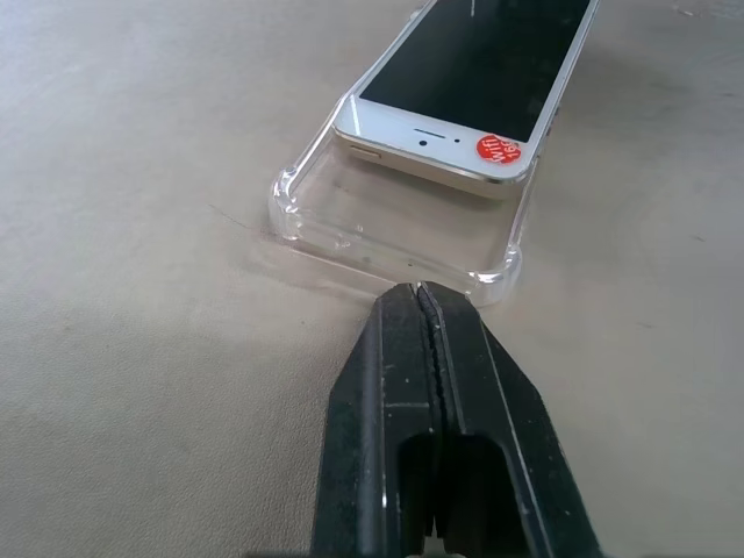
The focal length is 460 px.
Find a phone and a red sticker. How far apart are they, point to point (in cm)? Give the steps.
Phone: pixel (456, 105), depth ≈ 12.4 cm
Red sticker: pixel (502, 151), depth ≈ 11.4 cm
Offset across the image ≈ 1.8 cm
Depth offset = 12.4 - 11.4 = 1.0 cm
Total distance = √(offset across the image² + depth offset²) = √(1.8² + 1.0²) = 2.1 cm
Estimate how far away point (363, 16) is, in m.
0.180
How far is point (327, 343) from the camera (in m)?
0.097
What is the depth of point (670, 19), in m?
0.189
